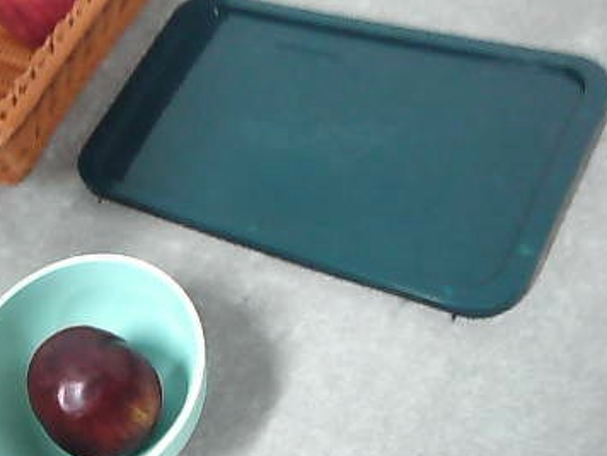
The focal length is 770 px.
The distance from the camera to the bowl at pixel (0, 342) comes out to 389 mm.
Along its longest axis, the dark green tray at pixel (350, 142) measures 270 mm.
